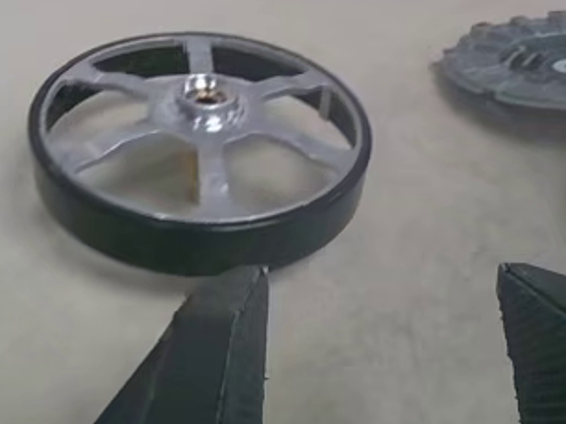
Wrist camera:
Input: Give the depth of the rotor at [200, 149] relative to the camera. (in millimeters)
Output: 168 mm.
Input: Give the depth of the spot at [36, 306] relative to the camera. (in millimeters)
Output: 159 mm.
Input: Report the depth value at the spot at [559, 230]. (in millimeters)
Output: 200 mm.
Input: Could you check which is nearer to the camera, the spot at [369, 421] or the spot at [531, 219]?
Output: The spot at [369, 421].
Input: Please tell me the depth of the spot at [422, 215] as seen from the camera. (in millimeters)
Output: 197 mm.
Input: Estimate the distance from the camera to the spot at [126, 60]. (in millimeters)
Output: 197 mm.
Input: Checking: how far is the spot at [374, 221] from my camera right now in millimeters?
Output: 194 mm.
